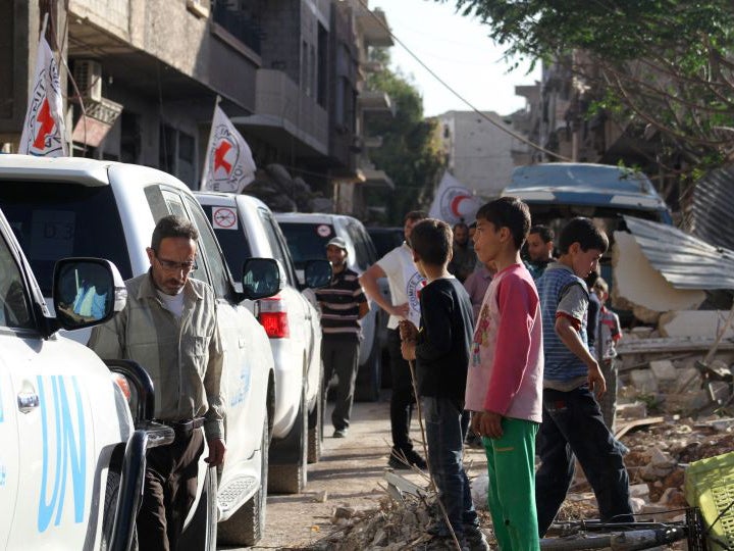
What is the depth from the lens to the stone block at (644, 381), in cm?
1606.2
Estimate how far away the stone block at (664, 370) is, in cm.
1618.8
